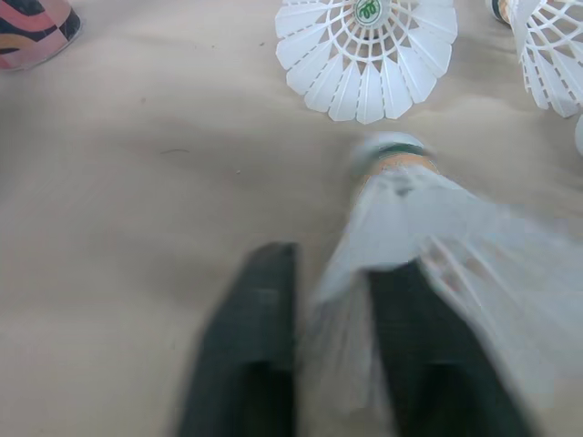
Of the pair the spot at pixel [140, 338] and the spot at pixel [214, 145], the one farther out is the spot at pixel [214, 145].
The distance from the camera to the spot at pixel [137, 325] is 11 cm.
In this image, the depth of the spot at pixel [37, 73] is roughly 23 cm.
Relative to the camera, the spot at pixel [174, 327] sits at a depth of 11 cm.
